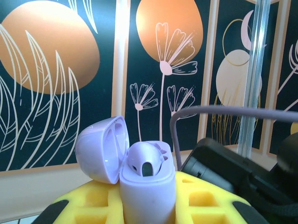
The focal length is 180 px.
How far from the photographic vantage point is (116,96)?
21.97 inches

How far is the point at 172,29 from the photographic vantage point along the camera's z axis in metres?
0.615

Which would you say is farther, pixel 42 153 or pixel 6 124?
pixel 42 153

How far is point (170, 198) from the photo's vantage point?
6.0cm

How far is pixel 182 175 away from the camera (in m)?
0.079

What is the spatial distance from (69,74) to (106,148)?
1.578 ft

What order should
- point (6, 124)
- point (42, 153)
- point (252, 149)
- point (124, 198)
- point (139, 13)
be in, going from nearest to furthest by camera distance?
point (124, 198), point (6, 124), point (42, 153), point (139, 13), point (252, 149)

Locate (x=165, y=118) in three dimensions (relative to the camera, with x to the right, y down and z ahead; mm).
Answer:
(61, 20, 649)

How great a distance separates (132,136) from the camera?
23.62 inches

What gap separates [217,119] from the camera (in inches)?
30.24

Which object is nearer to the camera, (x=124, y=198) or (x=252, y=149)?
(x=124, y=198)

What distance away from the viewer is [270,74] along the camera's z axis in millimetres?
757

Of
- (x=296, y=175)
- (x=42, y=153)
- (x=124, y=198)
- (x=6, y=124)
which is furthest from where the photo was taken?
(x=42, y=153)

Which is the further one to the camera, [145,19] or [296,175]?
[145,19]

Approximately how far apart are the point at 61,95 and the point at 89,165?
1.577 ft

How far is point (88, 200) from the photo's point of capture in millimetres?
67

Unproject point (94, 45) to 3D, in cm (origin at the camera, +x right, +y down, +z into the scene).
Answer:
(-14.9, -18.6, 51.1)

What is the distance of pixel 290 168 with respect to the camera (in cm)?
15.5

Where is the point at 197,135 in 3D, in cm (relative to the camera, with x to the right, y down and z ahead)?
(19.6, 8.9, 72.8)

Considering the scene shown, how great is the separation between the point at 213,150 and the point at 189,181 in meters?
0.096

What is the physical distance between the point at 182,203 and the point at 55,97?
1.637 ft

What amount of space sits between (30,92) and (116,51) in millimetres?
255

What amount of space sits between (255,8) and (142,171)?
975 millimetres
